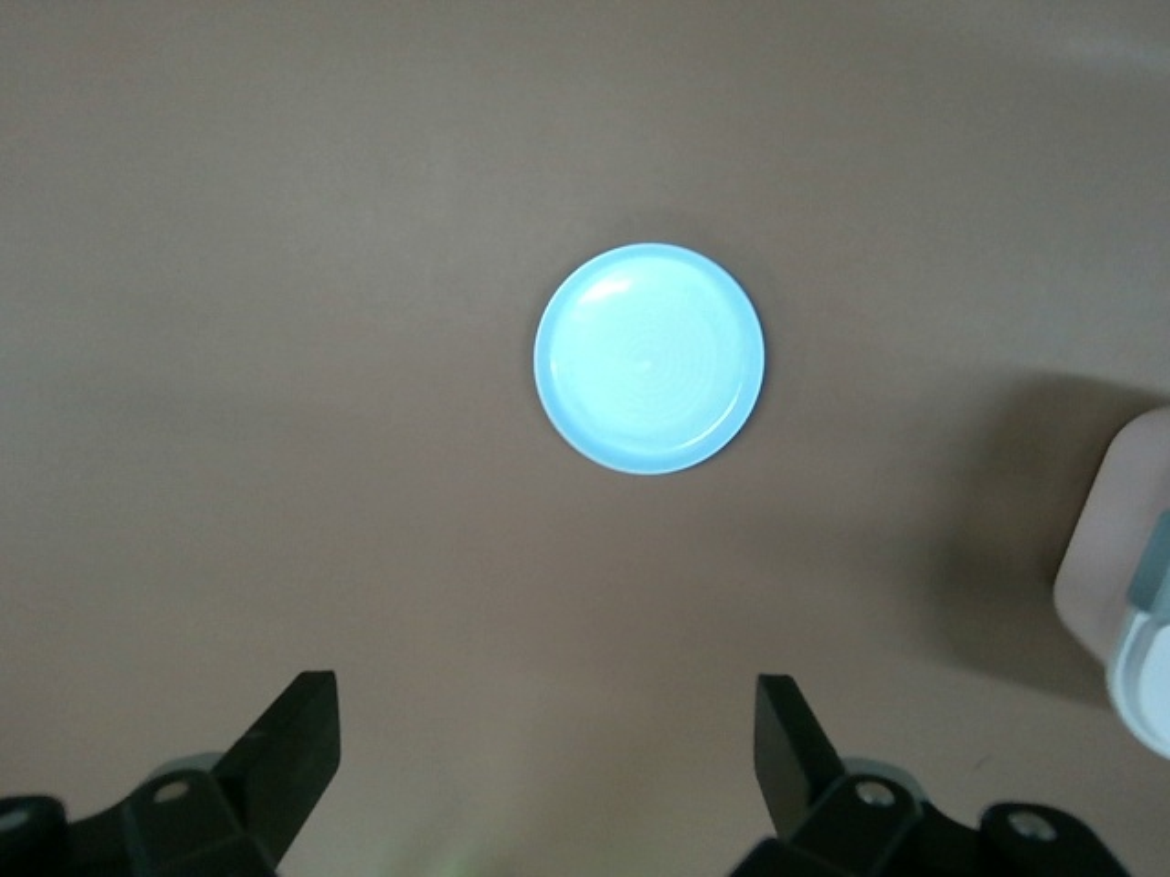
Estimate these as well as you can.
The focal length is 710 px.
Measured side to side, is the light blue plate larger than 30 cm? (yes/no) No.
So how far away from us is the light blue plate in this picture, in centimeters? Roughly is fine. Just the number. 58
